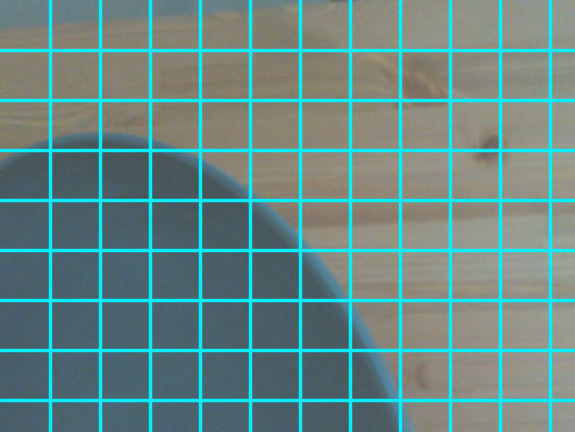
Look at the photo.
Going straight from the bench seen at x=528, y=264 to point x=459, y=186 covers 67 mm.
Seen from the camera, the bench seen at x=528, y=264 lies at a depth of 490 mm.
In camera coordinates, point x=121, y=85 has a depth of 551 mm.
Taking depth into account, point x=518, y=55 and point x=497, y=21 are 30 mm apart.
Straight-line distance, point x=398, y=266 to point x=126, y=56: 250 mm.
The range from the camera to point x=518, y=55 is 538 mm.
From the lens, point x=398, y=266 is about 495 mm away.
